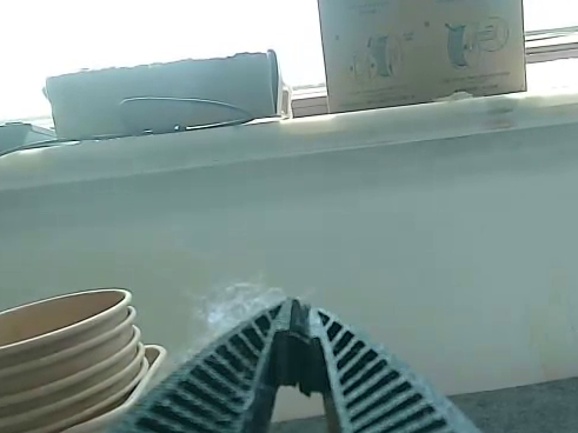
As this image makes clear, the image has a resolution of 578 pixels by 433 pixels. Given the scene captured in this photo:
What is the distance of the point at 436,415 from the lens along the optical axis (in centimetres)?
8.6

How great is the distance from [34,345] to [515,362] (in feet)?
1.44

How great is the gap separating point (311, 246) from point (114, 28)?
1.720 ft

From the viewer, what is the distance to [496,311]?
487mm

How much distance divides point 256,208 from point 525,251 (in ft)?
0.83

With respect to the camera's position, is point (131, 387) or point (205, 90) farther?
point (205, 90)

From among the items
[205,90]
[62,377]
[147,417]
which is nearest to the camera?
[147,417]

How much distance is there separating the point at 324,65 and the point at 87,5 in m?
0.47

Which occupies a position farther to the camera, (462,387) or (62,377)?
(462,387)

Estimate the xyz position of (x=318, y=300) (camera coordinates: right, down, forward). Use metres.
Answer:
(0.027, 0.078, 0.491)

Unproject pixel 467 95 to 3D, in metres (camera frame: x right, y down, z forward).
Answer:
(0.161, -0.109, 0.465)

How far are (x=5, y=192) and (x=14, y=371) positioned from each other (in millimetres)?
342

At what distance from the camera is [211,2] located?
78.9 centimetres

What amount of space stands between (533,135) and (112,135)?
367 millimetres

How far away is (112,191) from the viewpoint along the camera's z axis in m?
0.48

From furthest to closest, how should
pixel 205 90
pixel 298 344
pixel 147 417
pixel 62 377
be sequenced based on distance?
pixel 205 90 → pixel 62 377 → pixel 298 344 → pixel 147 417

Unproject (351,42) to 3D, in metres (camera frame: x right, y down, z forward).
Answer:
(0.059, -0.165, 0.499)

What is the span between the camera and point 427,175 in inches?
18.57

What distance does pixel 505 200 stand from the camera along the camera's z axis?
0.47 m

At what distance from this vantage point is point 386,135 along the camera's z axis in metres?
0.44

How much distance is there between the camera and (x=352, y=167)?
1.551 feet

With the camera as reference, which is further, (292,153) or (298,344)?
(292,153)

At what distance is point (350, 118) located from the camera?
0.44m
